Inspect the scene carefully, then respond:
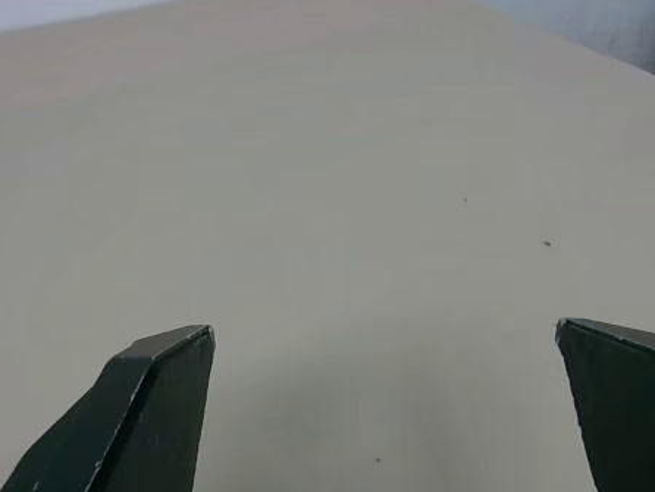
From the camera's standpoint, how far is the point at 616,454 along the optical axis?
8.3 centimetres

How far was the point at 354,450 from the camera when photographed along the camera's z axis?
16.1cm

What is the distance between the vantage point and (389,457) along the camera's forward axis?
0.519ft

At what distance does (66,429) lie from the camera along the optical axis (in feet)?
0.210

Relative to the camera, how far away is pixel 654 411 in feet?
0.245

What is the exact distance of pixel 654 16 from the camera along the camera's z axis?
1015 millimetres

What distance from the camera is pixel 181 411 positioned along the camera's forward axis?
0.276 ft

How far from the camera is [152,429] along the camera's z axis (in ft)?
0.233

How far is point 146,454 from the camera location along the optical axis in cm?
6.9
